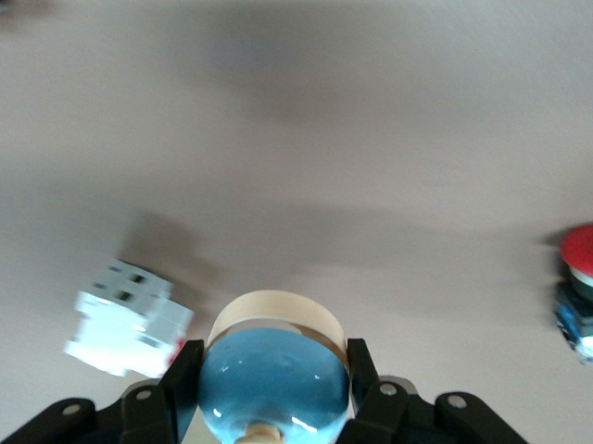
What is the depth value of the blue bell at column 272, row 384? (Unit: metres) approx. 0.11 metres
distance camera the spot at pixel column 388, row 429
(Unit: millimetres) approx. 87 millimetres
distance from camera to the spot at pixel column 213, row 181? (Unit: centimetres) approx. 21 centimetres
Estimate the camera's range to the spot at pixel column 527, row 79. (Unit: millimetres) approx. 161 millimetres
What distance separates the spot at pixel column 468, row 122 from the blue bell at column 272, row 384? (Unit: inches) approx. 6 inches
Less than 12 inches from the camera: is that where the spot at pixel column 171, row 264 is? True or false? true
